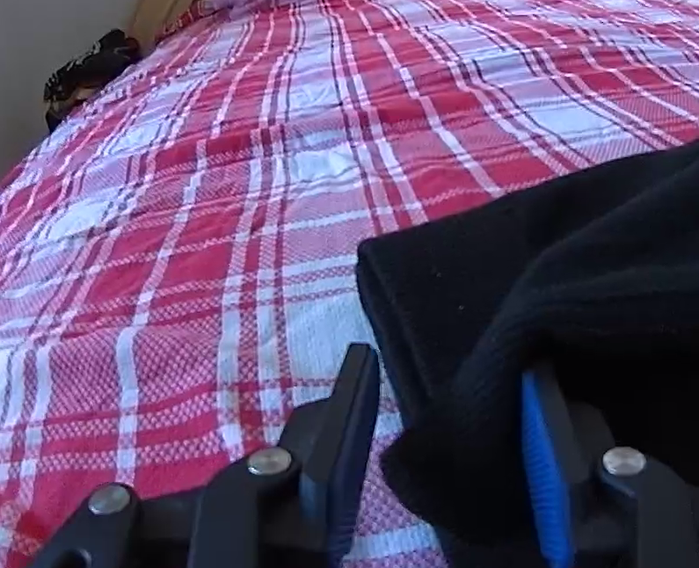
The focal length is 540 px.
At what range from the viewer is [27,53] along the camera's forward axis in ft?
5.22

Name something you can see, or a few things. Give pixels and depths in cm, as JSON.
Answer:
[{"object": "bed", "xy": [245, 187], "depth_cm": 30.6}]

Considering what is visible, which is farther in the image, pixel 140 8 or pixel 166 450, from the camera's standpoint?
pixel 140 8

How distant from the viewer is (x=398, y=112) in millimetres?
366

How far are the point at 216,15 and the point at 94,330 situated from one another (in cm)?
140.1

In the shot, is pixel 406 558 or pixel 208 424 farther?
pixel 208 424

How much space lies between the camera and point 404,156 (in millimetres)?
307

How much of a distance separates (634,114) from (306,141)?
22.2cm

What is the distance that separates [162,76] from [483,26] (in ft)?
1.48

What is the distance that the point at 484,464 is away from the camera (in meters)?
0.10

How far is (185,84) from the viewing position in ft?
1.88

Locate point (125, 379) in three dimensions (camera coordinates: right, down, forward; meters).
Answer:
(-0.082, 0.036, 0.181)

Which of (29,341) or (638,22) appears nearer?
(29,341)

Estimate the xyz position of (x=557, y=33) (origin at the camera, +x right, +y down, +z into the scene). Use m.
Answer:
(0.211, -0.259, 0.484)

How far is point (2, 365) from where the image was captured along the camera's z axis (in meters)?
0.20

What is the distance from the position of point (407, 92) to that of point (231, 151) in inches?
5.81

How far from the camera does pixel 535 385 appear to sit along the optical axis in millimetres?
93

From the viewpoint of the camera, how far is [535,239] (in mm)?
162
